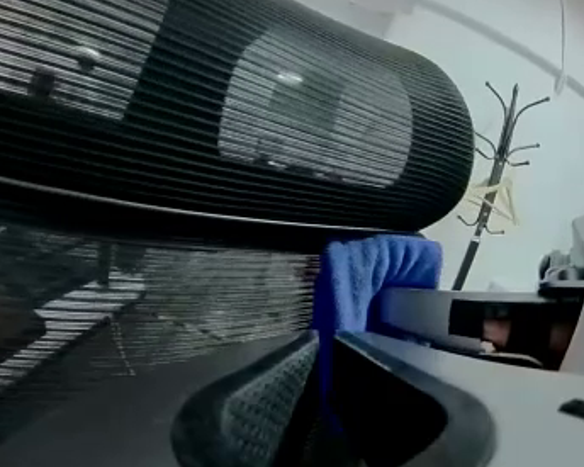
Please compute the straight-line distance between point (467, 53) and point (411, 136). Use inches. About 60 inches.
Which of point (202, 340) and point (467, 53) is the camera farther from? Point (467, 53).
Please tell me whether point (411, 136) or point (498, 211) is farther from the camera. Point (498, 211).
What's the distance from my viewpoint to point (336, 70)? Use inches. About 5 inches.
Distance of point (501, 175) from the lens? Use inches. About 37 inches.
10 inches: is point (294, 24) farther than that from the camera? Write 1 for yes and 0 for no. 0
